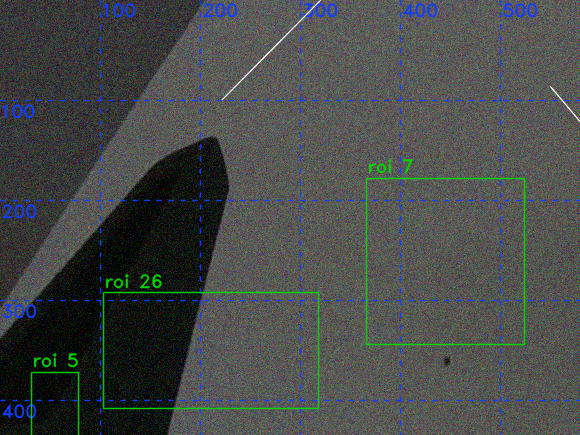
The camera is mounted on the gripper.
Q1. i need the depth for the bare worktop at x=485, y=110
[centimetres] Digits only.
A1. 50.7

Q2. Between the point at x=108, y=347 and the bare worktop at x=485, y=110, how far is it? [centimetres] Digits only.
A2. 44.8

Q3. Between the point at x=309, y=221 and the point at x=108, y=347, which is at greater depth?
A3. point at x=309, y=221

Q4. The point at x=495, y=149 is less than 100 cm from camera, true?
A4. yes

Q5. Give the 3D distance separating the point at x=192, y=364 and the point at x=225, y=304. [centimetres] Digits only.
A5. 3.7

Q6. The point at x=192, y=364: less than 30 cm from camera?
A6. no

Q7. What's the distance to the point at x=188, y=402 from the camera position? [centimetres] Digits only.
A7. 37.2

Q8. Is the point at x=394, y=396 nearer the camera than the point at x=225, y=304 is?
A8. yes

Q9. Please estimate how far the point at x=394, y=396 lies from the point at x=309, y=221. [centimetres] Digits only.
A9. 12.7

